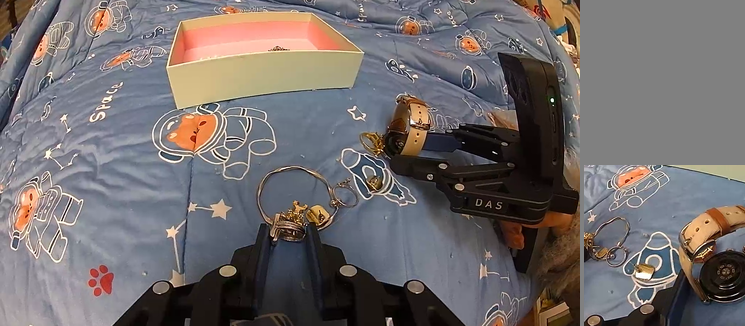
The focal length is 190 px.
Input: What is the direct line distance between the cream strap at x=723, y=221 and the watch at x=727, y=275? No need to be exact. Don't use digits.
Output: forty-five millimetres
Input: Depth estimate for the cream strap at x=723, y=221, please. No need to be exact. Don't use digits.
Output: eighty-two millimetres
Input: How much extra depth does the surface at x=691, y=167 have over the surface at x=659, y=310? No need to be exact. Don't use digits.
Output: one hundred seventeen millimetres
